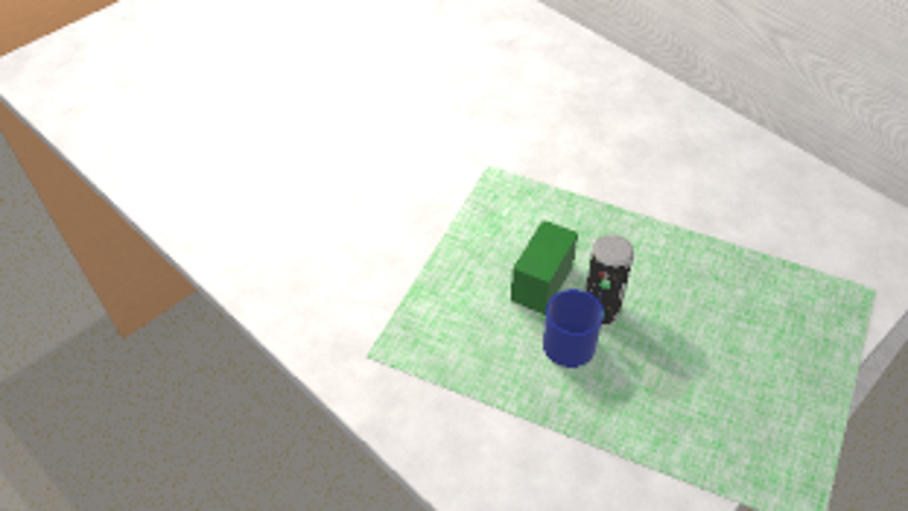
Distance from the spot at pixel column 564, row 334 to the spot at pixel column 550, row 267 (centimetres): 11.2 centimeters
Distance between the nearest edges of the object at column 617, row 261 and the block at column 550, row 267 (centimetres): 4.0 centimeters
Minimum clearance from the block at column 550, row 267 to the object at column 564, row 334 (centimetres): 2.3 centimeters
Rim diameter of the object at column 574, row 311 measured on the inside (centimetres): 6.7 centimeters
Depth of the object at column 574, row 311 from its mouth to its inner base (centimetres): 7.3 centimeters
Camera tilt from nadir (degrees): 41°
